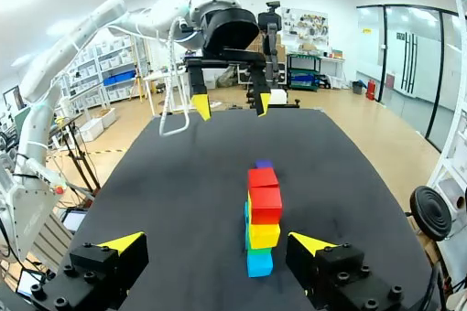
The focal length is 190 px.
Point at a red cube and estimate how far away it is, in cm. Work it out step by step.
Position in the image: (266, 204)
Edge pixels: (265, 187), (265, 224)
Size in the image = 224 − 187 = 37 px
Actual size ≈ 4.0 cm
Distance = focal length × actual size ÷ size in the image = 190 × 4.0 ÷ 37 = 20.5 cm
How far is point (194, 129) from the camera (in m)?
0.602
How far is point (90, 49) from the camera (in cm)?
334.5
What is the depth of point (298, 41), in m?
3.439
